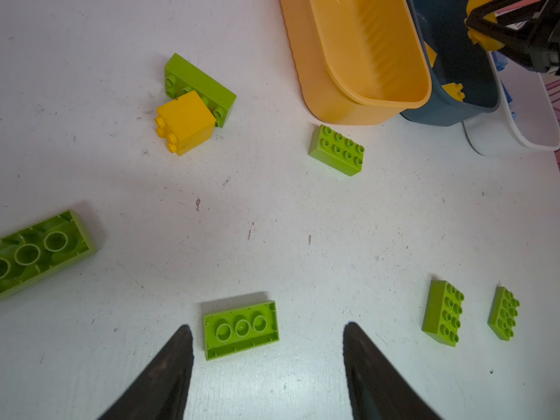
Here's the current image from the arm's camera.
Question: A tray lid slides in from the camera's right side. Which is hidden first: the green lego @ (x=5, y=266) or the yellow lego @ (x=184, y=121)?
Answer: the yellow lego

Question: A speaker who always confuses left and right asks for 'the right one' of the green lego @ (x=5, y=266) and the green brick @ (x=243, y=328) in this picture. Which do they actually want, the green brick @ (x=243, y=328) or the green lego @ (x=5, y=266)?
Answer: the green lego

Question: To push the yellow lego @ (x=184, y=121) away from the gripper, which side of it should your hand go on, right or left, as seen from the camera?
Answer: right

